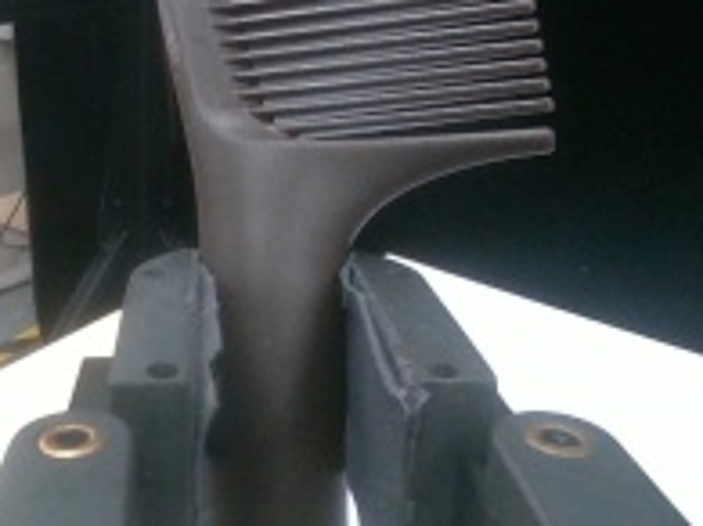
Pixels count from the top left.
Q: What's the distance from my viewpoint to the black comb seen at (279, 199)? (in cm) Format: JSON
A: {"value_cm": 8.6}
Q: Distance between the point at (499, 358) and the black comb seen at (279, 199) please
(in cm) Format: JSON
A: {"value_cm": 34.3}
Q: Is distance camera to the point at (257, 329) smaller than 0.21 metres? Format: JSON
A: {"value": true}
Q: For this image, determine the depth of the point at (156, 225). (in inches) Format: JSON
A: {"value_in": 53.5}
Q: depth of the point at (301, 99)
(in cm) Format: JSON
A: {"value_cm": 9.1}
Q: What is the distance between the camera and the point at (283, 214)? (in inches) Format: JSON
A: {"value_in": 3.4}
